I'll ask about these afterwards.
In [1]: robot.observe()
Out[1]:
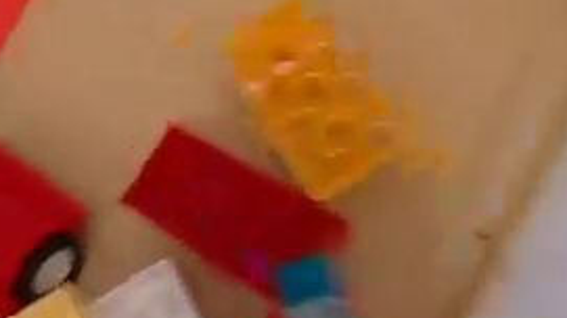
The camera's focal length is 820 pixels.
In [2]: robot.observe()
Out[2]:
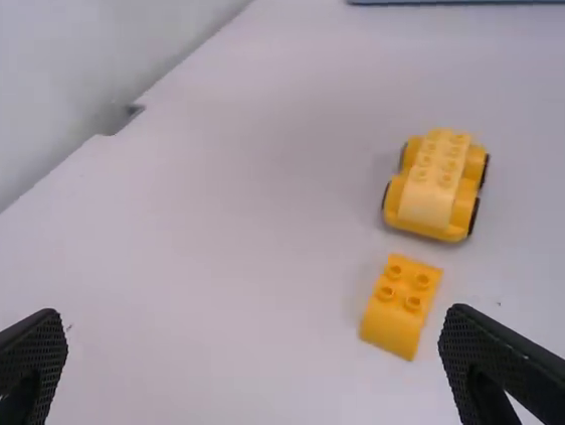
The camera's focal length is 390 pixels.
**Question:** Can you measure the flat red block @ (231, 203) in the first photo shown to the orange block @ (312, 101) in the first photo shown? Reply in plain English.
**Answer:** Close to 4 centimetres.

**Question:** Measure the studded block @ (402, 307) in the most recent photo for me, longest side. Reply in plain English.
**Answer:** It comes to about 6 centimetres.

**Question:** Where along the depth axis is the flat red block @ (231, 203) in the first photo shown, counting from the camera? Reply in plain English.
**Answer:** That's 25 centimetres.

